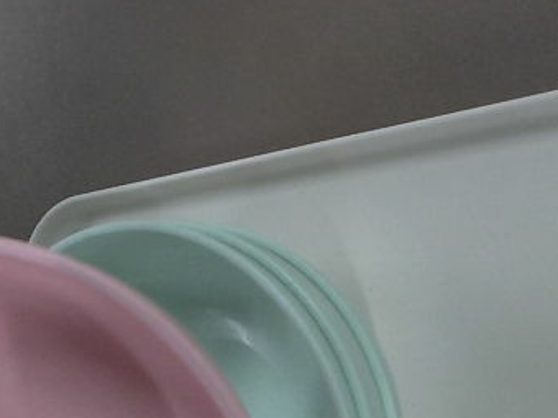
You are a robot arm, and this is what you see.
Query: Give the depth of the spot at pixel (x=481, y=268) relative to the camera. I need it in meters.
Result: About 0.269 meters
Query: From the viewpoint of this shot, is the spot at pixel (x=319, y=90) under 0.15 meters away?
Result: No
